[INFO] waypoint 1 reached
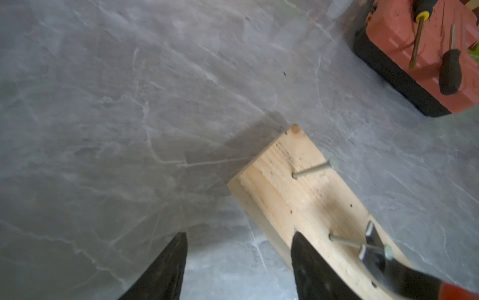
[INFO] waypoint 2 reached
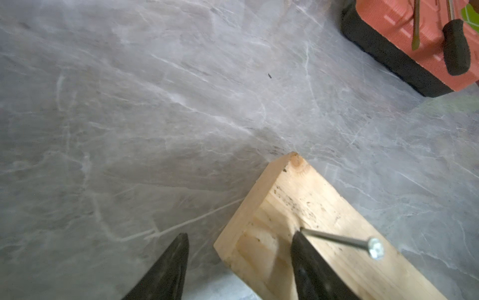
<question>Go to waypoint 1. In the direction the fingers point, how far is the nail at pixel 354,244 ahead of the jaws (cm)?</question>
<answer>Around 1.2 centimetres</answer>
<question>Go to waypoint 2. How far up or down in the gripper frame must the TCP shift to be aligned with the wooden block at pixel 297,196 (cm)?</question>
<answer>Up by 1.5 centimetres</answer>
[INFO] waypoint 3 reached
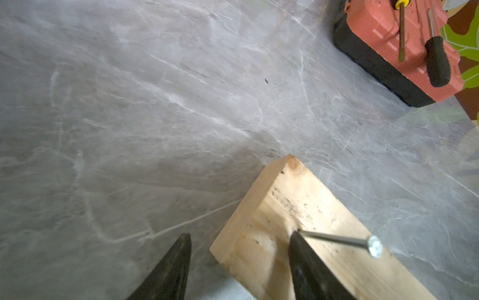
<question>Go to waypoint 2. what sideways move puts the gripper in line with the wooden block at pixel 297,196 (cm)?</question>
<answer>Right by 3.7 centimetres</answer>
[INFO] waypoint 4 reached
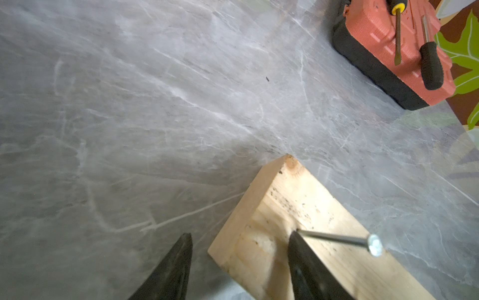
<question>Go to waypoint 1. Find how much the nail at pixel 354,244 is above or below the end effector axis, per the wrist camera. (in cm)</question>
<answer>Down by 1.9 centimetres</answer>
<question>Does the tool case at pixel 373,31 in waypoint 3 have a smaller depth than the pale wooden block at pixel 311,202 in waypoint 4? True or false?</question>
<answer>False</answer>
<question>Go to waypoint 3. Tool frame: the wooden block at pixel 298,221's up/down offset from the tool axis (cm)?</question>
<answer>Up by 0.4 centimetres</answer>
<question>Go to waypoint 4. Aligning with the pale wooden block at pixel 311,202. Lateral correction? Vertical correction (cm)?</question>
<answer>Right by 4.9 centimetres; up by 0.7 centimetres</answer>
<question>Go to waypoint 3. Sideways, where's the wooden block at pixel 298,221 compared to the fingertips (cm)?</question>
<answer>Right by 3.7 centimetres</answer>
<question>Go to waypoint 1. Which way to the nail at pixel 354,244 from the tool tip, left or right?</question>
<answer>Right</answer>
